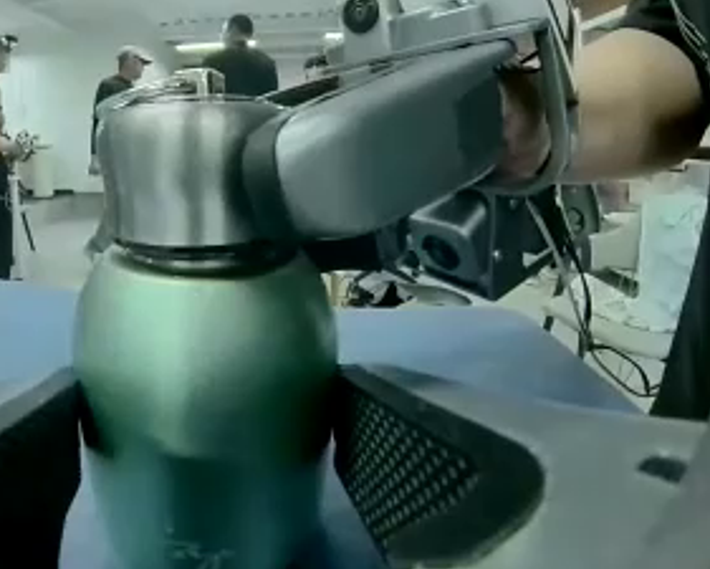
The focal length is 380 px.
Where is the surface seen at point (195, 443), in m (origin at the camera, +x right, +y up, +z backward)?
(-0.029, -0.033, -0.072)

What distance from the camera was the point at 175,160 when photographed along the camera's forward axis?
0.07 meters

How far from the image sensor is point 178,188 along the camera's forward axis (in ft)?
0.23

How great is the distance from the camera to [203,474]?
76mm

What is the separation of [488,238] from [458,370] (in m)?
0.11

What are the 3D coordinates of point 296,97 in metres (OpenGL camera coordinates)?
(-0.021, 0.078, -0.149)

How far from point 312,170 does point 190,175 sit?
24mm

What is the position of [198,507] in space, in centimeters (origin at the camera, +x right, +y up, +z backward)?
(-3.1, -5.2, -8.0)

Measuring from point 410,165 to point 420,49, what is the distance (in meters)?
0.08

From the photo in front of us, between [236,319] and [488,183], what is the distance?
0.11 metres

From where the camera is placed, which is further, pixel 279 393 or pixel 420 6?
pixel 420 6

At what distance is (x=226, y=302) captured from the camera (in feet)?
0.23

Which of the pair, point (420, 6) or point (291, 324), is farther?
point (420, 6)

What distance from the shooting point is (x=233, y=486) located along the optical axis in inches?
3.17

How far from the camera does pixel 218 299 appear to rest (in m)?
0.07

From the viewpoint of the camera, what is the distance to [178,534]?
3.22 inches

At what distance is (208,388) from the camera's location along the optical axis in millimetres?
69

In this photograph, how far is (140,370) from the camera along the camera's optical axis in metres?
0.07
